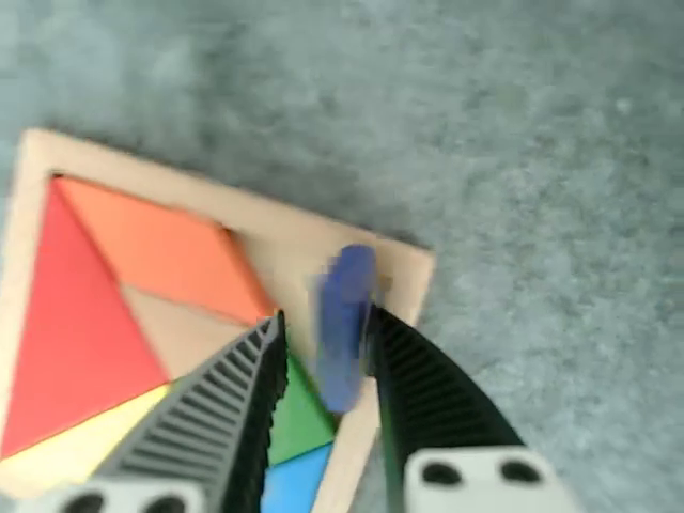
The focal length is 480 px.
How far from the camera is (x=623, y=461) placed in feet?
0.445

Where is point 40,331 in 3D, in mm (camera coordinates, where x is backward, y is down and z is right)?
(-144, 22, -89)

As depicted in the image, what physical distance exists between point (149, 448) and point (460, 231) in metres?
0.090

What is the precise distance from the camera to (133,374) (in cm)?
14.2

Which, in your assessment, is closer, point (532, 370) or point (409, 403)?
point (409, 403)

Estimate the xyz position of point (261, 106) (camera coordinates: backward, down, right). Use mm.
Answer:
(-131, -41, -21)

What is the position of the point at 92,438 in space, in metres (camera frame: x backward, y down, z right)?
(-0.148, 0.055, -0.075)

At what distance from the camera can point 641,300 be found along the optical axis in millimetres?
128

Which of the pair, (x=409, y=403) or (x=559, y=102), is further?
(x=559, y=102)

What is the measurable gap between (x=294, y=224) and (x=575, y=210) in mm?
74

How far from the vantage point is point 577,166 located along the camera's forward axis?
0.406 ft

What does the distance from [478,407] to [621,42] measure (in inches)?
3.73

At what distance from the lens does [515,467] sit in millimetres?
75

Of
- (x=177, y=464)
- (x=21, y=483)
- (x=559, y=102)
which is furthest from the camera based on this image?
(x=21, y=483)

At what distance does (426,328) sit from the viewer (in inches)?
5.37

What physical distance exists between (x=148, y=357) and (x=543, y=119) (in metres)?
0.126

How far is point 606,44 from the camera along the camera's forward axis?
11.8cm

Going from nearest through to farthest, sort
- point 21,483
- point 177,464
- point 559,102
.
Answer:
1. point 177,464
2. point 559,102
3. point 21,483

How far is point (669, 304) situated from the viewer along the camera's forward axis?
12.7 centimetres

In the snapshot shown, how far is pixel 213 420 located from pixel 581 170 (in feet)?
0.346

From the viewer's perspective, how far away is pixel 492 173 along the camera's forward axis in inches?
4.99
